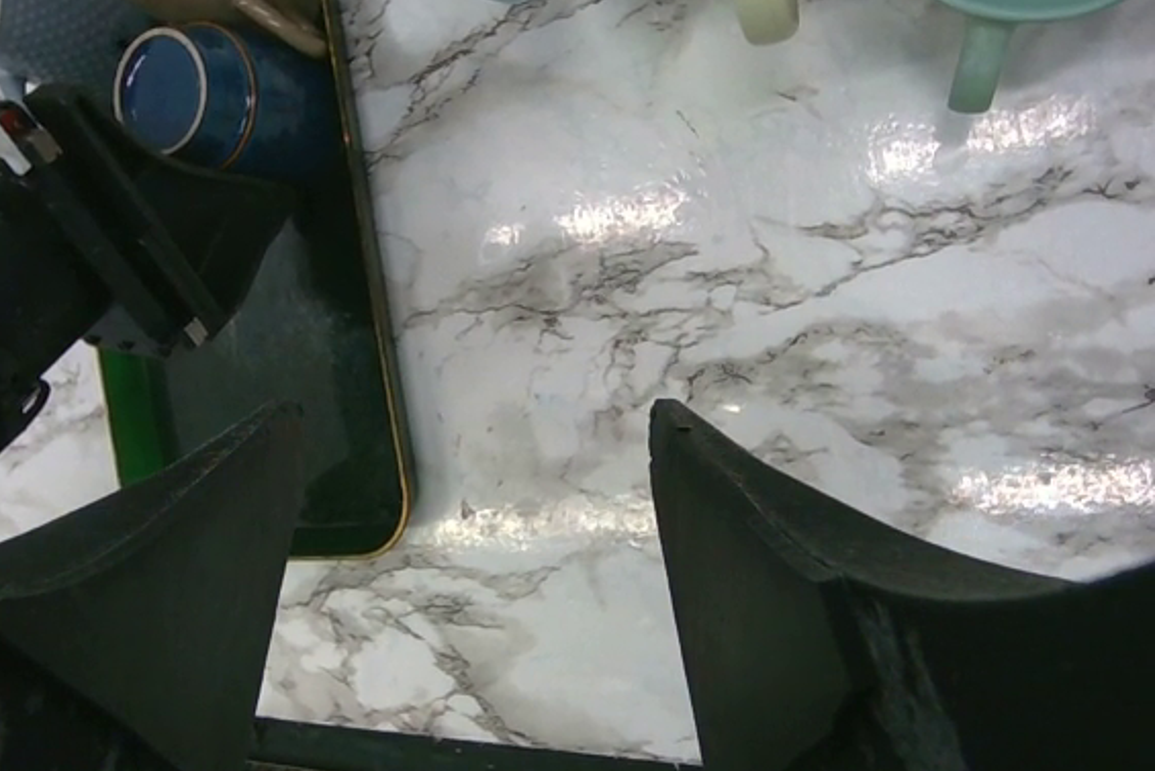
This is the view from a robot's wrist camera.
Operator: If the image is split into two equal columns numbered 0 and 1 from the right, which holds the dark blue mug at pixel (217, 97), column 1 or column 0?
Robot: column 1
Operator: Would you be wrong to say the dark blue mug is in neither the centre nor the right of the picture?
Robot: no
